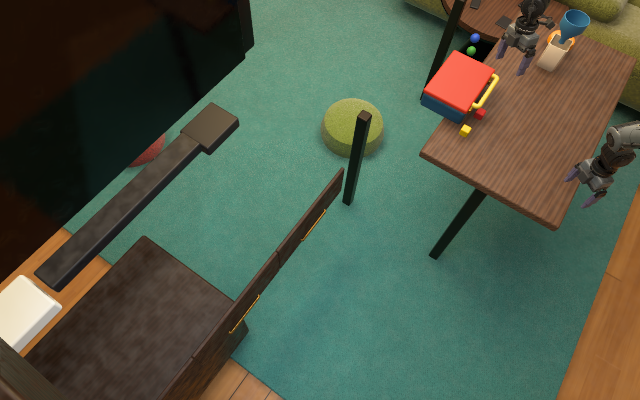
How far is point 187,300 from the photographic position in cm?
163.1

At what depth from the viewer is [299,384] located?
197.0 cm

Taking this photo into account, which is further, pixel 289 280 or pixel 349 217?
pixel 349 217

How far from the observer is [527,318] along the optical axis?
7.054 feet

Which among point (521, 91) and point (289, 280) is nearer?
point (521, 91)

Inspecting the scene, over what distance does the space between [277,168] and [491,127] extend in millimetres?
1209

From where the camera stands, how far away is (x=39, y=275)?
132.9 centimetres

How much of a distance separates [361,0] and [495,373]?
259.5cm

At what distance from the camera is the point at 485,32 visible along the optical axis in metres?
2.371

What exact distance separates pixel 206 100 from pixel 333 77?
0.818 meters

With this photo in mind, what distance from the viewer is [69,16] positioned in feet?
2.544

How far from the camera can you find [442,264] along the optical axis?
7.432 feet

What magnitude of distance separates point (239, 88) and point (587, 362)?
7.900ft

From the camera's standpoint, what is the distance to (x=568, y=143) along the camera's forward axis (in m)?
1.690

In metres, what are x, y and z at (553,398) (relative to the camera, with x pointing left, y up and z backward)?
(-1.055, -0.897, -1.983)

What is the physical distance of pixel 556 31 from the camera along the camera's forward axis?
1899mm

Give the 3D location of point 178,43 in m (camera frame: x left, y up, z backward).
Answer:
(0.336, 0.371, -1.041)

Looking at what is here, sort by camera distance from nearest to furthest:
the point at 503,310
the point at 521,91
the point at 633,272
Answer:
the point at 521,91 → the point at 503,310 → the point at 633,272

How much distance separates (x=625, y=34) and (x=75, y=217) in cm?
315.2

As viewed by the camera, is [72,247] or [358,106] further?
[358,106]

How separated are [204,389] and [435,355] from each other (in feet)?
3.480

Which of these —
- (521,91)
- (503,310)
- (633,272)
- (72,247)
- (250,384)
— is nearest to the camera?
(72,247)

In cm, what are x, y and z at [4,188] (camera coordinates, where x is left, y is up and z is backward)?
(61.0, 2.2, -84.9)
